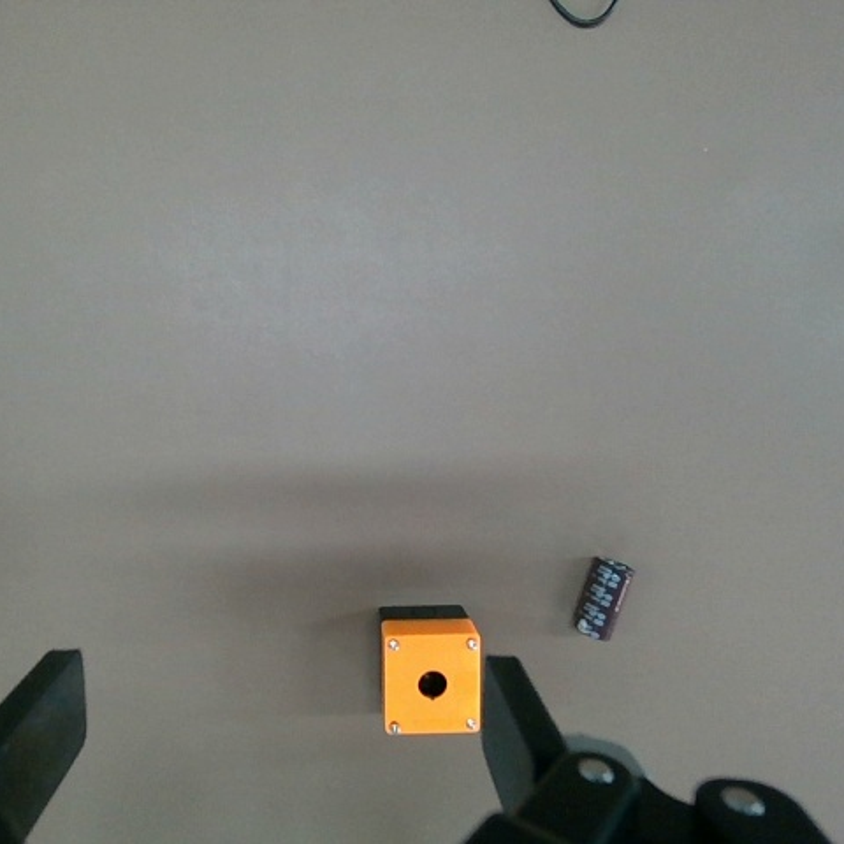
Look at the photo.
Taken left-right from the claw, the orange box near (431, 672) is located 3.5 inches to the right.
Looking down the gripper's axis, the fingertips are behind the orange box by 13.6 inches.
